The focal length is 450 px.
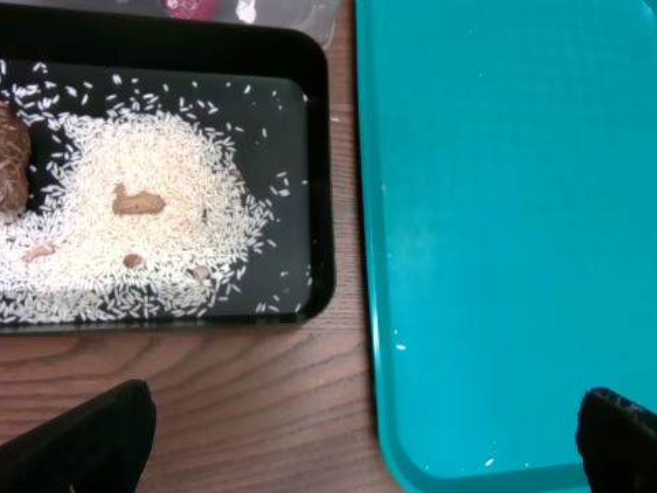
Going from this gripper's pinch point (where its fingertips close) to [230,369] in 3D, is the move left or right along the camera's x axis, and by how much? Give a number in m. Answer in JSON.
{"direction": "left", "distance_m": 0.066}

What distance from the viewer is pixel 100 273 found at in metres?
0.273

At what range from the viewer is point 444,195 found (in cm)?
31.2

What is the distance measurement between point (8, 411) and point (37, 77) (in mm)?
201

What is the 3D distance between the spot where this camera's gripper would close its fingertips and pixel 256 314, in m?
0.192

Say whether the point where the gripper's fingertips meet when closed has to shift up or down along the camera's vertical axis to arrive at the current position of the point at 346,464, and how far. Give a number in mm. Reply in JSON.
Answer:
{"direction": "down", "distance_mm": 99}

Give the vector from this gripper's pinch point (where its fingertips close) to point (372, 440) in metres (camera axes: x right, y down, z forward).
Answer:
(0.020, 0.086, 0.179)

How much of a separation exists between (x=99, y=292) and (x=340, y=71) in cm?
21.8

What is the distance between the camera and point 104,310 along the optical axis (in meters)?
0.271

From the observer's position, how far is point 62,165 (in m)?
0.286

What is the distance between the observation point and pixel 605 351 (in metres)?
0.301

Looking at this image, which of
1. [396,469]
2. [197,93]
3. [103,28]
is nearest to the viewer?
[396,469]

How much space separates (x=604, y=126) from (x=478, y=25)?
0.431 feet

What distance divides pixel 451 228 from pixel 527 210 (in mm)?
63

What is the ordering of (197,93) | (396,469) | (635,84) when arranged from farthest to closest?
(635,84), (197,93), (396,469)

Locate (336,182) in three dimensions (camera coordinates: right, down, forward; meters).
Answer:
(0.006, -0.044, 0.309)

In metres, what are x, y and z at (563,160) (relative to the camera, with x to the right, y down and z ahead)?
(0.183, -0.067, 0.330)

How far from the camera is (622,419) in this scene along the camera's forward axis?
76 millimetres

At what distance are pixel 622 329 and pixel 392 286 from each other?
0.578 feet

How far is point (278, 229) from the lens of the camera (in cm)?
29.3

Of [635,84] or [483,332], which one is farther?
[635,84]

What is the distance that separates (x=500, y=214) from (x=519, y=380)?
0.116 meters

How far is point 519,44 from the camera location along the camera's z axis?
349 mm

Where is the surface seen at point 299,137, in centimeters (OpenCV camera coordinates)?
(-1.9, -7.5, 30.9)

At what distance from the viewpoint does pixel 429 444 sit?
274 millimetres

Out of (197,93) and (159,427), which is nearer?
(159,427)
